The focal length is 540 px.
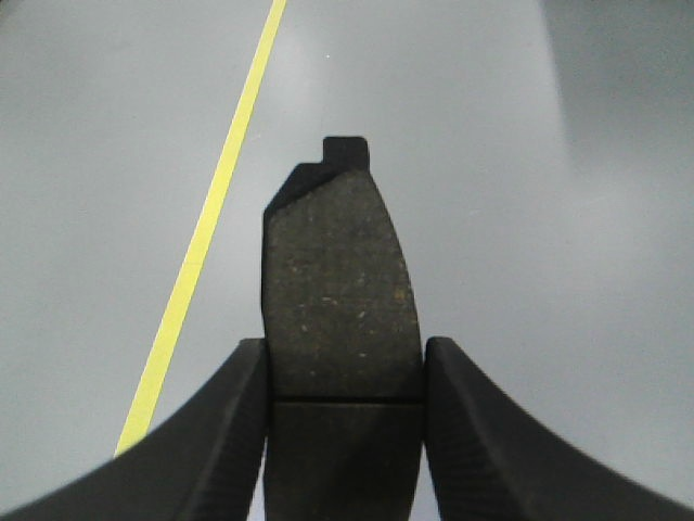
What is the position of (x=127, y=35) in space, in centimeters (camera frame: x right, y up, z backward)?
(-72.3, 69.2, -180.4)

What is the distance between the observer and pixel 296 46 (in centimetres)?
172.4

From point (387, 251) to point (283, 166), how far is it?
84.32 inches

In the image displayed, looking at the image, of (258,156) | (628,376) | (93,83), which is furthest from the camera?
(93,83)

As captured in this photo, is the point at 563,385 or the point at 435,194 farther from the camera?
the point at 435,194

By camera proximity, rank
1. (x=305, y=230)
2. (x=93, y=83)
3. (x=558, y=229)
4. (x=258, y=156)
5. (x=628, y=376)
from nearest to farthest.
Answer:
1. (x=305, y=230)
2. (x=628, y=376)
3. (x=558, y=229)
4. (x=258, y=156)
5. (x=93, y=83)

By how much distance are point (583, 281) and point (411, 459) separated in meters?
1.012

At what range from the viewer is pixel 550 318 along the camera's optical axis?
1.008 meters

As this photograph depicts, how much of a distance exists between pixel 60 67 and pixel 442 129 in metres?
1.461

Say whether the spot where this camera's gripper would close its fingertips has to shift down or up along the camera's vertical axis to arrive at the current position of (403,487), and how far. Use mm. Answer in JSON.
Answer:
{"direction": "down", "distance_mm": 24}

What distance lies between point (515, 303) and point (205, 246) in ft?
2.246

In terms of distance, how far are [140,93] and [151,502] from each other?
174.9cm

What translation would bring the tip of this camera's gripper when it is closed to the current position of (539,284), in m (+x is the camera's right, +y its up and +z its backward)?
(0.371, -0.050, -0.908)

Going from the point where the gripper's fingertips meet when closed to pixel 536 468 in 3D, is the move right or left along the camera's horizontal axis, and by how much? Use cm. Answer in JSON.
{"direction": "right", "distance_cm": 3.8}

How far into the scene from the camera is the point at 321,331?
0.089 m

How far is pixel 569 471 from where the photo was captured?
0.118 meters

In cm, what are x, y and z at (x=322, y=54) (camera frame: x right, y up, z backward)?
(-6.9, 59.3, -169.8)

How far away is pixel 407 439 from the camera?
115mm

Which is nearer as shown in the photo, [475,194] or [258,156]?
[475,194]

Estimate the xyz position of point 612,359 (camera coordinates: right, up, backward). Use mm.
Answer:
(485, -212, -981)

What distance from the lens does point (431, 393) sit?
0.259 ft

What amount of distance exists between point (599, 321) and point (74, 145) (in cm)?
152.9

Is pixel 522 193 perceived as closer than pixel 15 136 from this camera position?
Yes

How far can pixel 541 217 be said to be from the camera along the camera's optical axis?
1.079 meters

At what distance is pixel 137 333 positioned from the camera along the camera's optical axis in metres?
1.194

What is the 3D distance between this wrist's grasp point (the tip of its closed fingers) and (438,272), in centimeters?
94.1

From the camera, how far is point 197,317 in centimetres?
112.0
